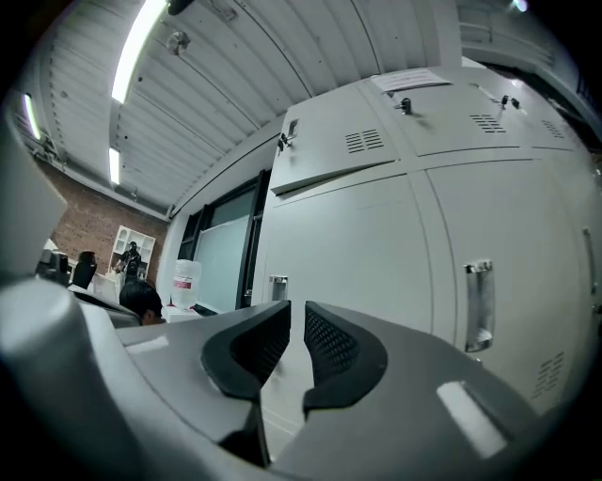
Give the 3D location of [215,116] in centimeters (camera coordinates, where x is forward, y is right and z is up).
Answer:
(125.4, -102.1, 144.5)

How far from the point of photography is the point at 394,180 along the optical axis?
0.186 metres

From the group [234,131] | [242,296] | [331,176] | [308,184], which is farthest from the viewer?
[234,131]

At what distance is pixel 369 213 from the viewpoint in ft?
0.637

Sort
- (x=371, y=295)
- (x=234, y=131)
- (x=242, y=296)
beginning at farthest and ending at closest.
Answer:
(x=234, y=131), (x=242, y=296), (x=371, y=295)

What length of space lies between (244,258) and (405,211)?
139.9cm

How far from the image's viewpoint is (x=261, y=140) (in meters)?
1.449

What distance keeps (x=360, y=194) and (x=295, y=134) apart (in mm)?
271

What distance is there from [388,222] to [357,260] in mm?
68

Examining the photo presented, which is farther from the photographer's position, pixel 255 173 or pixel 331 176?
pixel 255 173

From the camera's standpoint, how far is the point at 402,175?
0.183 meters

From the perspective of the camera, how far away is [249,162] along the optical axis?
1652mm

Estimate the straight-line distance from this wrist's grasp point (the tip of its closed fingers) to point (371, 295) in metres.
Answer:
0.112

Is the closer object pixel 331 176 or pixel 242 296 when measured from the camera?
pixel 331 176

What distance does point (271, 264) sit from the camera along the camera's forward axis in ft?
0.850

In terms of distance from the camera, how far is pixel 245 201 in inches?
77.85

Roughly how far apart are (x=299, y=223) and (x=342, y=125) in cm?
25.5

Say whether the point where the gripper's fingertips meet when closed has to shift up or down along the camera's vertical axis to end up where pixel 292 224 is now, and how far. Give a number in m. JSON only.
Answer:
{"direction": "up", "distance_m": 0.075}

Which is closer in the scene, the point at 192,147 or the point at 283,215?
the point at 283,215

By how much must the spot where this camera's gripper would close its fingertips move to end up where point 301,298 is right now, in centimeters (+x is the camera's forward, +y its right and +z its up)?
(10.1, 0.8, -4.2)

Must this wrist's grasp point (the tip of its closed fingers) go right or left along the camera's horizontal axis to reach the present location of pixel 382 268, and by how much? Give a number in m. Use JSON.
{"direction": "right", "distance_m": 0.111}

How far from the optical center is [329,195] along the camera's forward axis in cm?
24.0

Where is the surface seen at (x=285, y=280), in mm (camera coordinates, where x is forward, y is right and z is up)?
(231, -25, -74)

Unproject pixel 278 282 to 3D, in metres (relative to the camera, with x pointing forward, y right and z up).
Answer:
(0.237, -0.038, -0.079)

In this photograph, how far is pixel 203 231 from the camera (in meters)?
2.399

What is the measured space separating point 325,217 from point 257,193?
1.565 meters

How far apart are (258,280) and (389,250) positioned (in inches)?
9.13
